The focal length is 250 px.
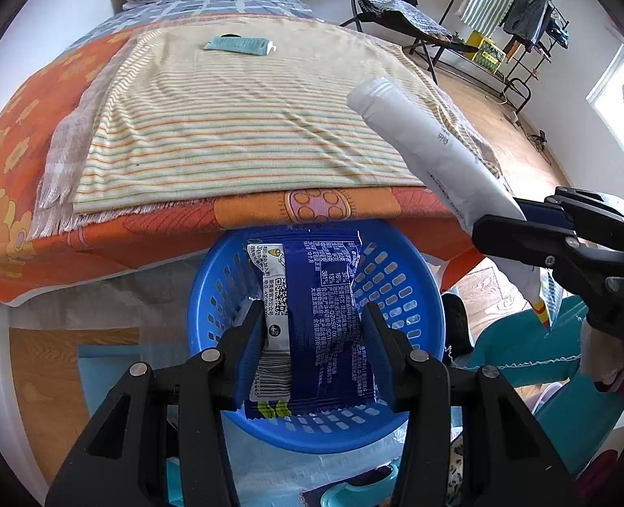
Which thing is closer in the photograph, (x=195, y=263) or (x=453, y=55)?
(x=195, y=263)

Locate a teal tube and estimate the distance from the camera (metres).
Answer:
(239, 45), 0.252 metres

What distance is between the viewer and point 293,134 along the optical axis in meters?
0.213

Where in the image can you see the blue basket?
[418,272]

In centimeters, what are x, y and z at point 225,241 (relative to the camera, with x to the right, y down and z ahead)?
(-7.8, -1.0, 21.8)

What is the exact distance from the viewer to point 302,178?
0.195 m

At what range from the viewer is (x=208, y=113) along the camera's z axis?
0.198 metres

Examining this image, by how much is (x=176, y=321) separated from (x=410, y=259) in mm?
397

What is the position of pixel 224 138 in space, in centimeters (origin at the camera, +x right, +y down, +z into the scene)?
(-7.7, -10.0, 19.4)

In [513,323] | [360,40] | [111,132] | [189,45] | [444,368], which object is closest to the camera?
[444,368]

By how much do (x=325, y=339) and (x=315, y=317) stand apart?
0.011m

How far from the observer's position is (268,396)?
0.099 metres

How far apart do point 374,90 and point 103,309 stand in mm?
557

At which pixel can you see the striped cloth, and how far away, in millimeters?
[247,122], 206 millimeters

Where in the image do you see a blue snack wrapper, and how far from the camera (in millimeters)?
[316,313], 110 millimeters

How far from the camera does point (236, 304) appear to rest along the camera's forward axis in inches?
13.18

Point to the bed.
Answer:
[36, 183]

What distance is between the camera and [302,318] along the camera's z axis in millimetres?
108

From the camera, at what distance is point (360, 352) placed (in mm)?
113

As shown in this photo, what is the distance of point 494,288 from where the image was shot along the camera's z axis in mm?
614

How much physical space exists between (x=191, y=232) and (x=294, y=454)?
41.2cm

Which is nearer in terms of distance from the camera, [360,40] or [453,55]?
[360,40]
